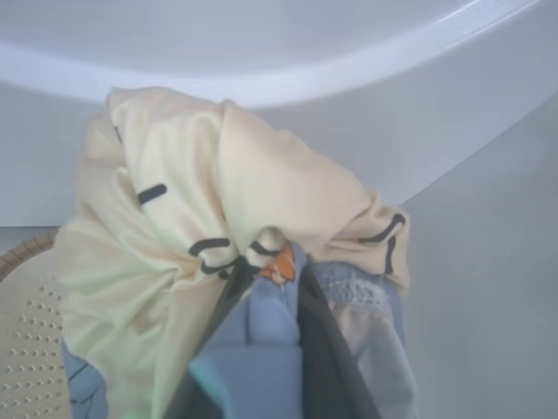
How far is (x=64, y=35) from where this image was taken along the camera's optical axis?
15.3 centimetres

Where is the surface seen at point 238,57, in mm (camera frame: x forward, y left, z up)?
(176, 24, 91)

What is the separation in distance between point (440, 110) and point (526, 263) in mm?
428

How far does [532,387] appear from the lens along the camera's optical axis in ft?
1.232

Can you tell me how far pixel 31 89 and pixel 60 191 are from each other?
129 millimetres

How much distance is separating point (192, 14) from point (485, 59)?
7.14 inches

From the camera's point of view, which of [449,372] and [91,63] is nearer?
[91,63]

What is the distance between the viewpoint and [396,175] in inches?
12.34

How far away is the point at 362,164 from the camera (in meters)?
0.283

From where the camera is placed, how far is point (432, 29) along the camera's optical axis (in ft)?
0.525

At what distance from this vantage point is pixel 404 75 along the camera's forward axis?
18.7 cm

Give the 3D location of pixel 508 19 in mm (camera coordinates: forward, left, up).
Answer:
(156, -129, 107)

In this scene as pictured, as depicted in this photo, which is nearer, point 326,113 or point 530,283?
point 326,113

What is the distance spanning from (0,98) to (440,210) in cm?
54.2

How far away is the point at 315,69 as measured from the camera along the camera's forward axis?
0.583 feet

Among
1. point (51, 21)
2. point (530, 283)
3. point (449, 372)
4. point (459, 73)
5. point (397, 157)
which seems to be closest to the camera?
point (51, 21)

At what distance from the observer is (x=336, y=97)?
0.197 meters

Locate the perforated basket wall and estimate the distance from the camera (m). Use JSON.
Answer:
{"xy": [7, 361], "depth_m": 0.186}
